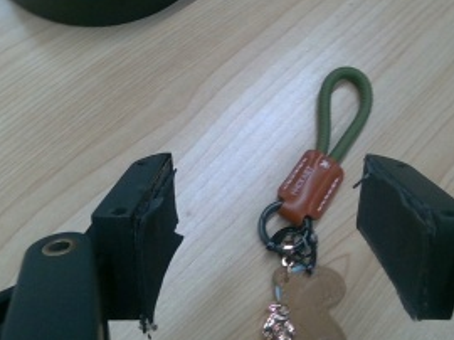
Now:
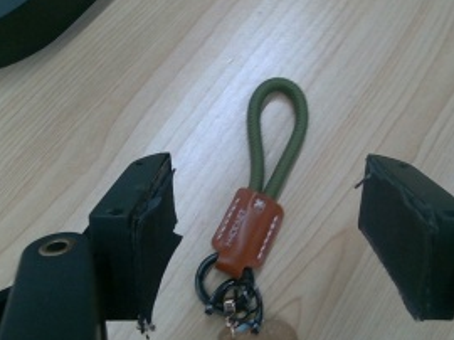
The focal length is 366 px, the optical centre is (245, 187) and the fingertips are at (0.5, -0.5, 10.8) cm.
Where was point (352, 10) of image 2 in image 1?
[416, 26]
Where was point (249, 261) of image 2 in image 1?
[310, 212]
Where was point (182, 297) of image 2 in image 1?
[244, 235]
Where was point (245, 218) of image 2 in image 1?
[311, 174]
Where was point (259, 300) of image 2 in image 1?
[314, 248]
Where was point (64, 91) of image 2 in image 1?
[163, 52]
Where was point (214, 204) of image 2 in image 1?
[281, 162]
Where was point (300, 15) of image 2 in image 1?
[371, 23]
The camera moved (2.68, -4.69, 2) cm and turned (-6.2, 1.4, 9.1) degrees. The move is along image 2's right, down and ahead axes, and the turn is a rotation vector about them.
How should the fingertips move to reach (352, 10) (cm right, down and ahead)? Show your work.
In image 1: (416, 26)
Lens distortion: small
Without the rotation = (416, 26) rotated by (6.2, -1.4, -9.1) degrees = (383, -48)
Shift in y = -48 − 10 = -58 px
Pixels from centre = -48 − 187 = -235 px
Depth = (focal length × move down − pixels from centre × move ahead) ÷ shift = (366 × (-4.69) − (-235) × 2) ÷ (-58) = (-1716.54 − (-470)) ÷ (-58) = -1246.54 ÷ (-58) = 21.5 cm
Right of the camera = (x − centre x) × depth ÷ focal length = (352 − 245) × 21.5 ÷ 366 = 6.3 cm
Down from the camera = (y − centre y) × depth ÷ focal length = (10 − 187) × 21.5 ÷ 366 = -10.4 cm
From the fingertips = (right, down, depth) − fingertips = (6.3, -10.4, 21.5) − (0.5, -0.5, 10.8) = (5.8, -9.9, 10.7) cm
Between the fingers? no
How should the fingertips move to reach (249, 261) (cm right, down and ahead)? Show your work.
In image 1: (310, 212)
Lens distortion: small
Without the rotation = (310, 212) rotated by (6.2, -1.4, -9.1) degrees = (301, 163)
Shift in y = 163 − 261 = -98 px
Pixels from centre = 163 − 187 = -24 px
Depth = (focal length × move down − pixels from centre × move ahead) ÷ shift = (366 × (-4.69) − (-24) × 2) ÷ (-98) = (-1716.54 − (-48)) ÷ (-98) = -1668.54 ÷ (-98) = 17.0 cm
Right of the camera = (x − centre x) × depth ÷ focal length = (249 − 245) × 17.0 ÷ 366 = 0.2 cm
Down from the camera = (y − centre y) × depth ÷ focal length = (261 − 187) × 17.0 ÷ 366 = 3.4 cm
From the fingertips = (right, down, depth) − fingertips = (0.2, 3.4, 17.0) − (0.5, -0.5, 10.8) = (-0.3, 3.9, 6.2) cm
Between the fingers? no
